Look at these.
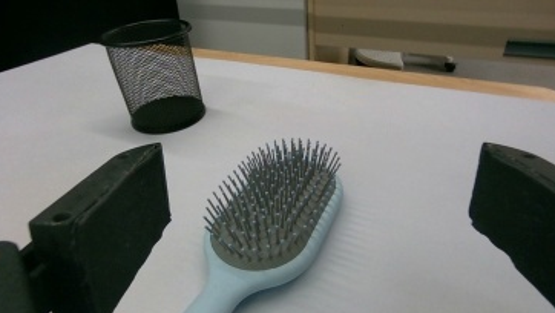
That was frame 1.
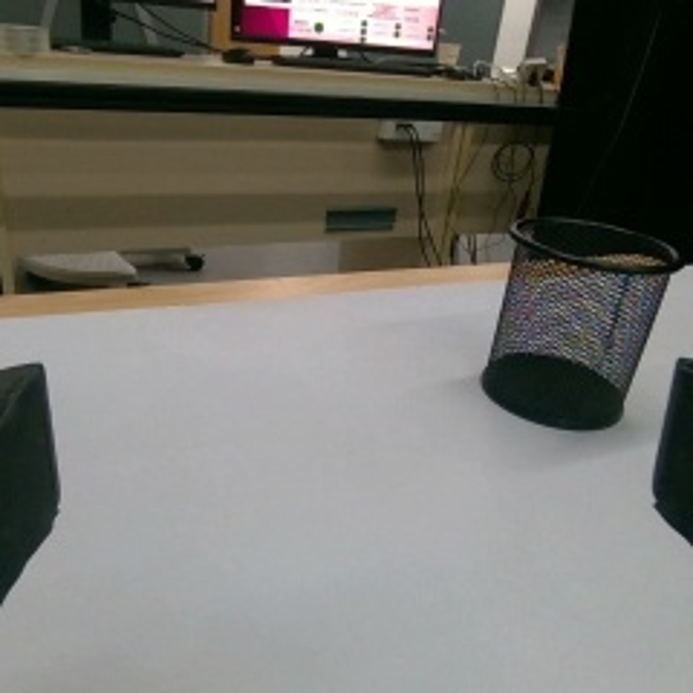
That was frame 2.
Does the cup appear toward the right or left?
right
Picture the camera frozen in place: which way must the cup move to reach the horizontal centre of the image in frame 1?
right
